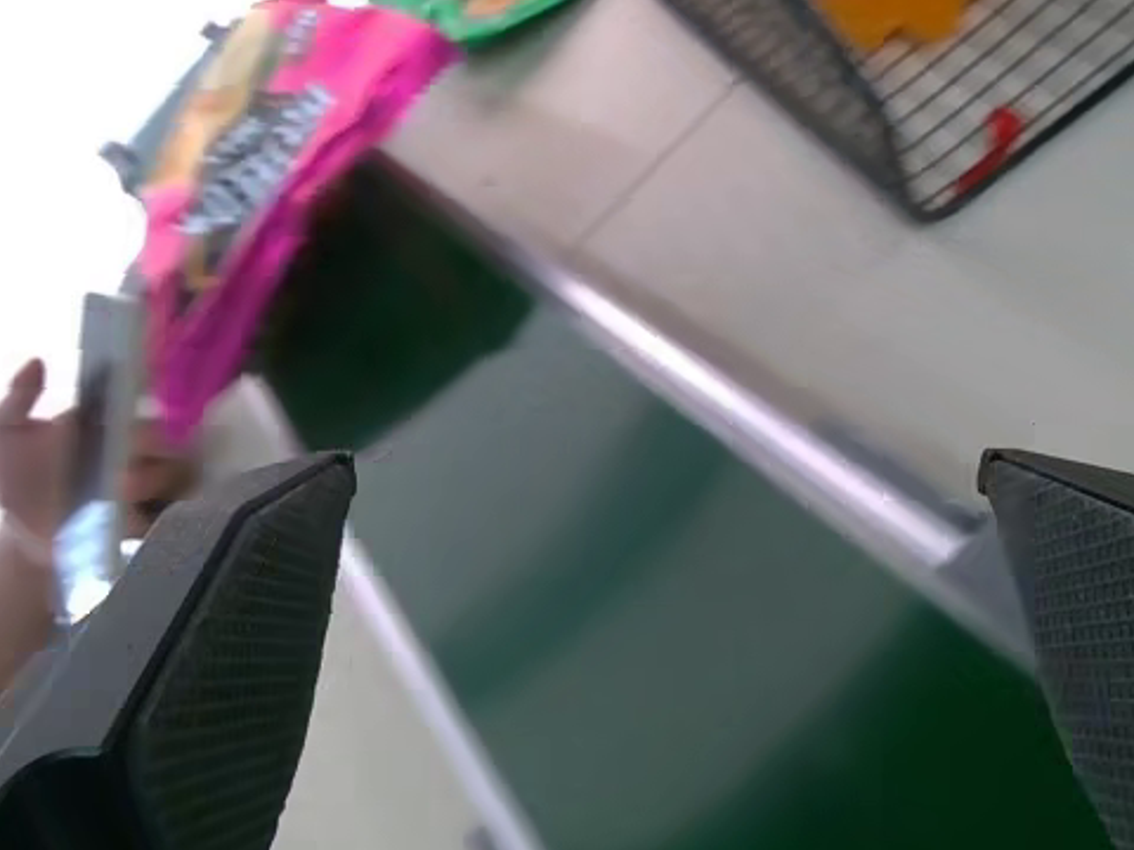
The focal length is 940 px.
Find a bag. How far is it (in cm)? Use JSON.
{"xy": [310, 79], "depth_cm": 34.2}
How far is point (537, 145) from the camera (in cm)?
42.4
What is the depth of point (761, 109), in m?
0.34
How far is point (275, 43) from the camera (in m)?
0.36
